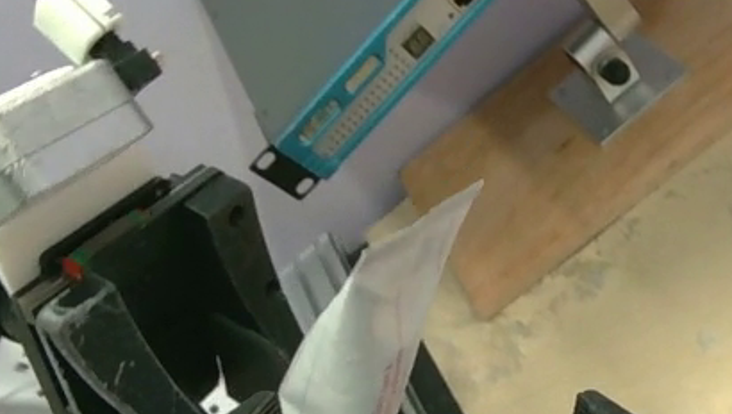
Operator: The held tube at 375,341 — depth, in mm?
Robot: 214 mm
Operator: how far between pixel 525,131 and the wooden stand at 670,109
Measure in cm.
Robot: 14.2 cm
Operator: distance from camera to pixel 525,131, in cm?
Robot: 73.1 cm
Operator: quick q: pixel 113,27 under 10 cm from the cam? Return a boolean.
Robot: false
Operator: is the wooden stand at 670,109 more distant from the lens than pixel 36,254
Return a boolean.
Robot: true
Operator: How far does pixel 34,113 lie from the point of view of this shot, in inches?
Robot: 8.1 in
